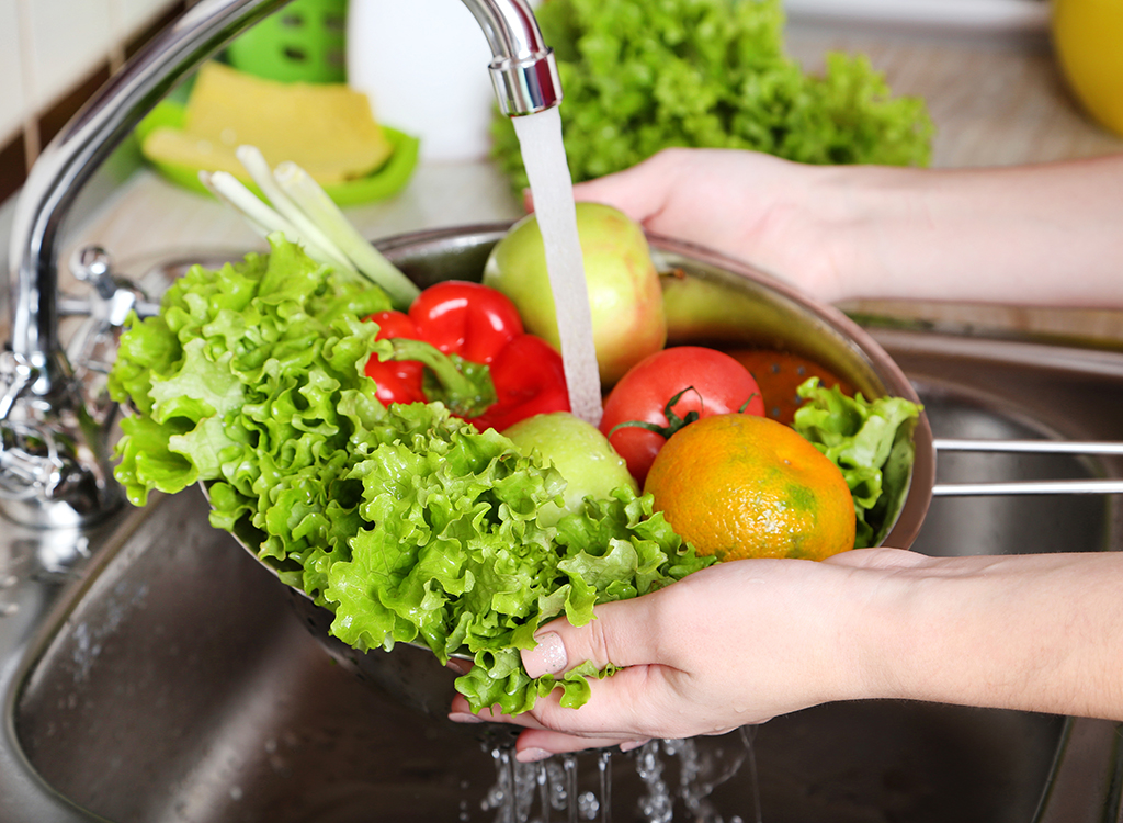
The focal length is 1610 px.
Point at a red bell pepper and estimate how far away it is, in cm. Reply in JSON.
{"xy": [467, 348], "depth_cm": 64.9}
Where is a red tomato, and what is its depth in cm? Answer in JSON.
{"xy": [658, 391], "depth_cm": 60.8}
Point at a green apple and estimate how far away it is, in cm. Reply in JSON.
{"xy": [604, 283], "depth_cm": 65.4}
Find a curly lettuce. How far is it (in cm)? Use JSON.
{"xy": [371, 478], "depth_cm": 51.6}
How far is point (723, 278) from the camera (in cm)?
67.1
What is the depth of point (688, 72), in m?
0.83
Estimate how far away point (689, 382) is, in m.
0.61
